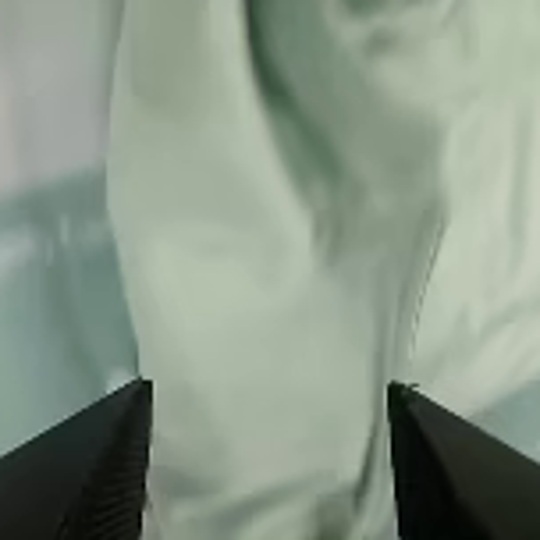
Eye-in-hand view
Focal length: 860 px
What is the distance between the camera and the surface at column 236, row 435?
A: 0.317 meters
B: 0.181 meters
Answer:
A
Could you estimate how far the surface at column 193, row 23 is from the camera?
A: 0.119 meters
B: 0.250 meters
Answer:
B
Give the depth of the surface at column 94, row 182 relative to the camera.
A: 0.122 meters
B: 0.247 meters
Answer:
B
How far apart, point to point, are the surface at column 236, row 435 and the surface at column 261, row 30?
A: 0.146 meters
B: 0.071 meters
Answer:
A
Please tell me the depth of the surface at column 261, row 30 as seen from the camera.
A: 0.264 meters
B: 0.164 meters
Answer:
A
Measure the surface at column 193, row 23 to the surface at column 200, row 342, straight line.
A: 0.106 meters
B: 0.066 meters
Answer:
A
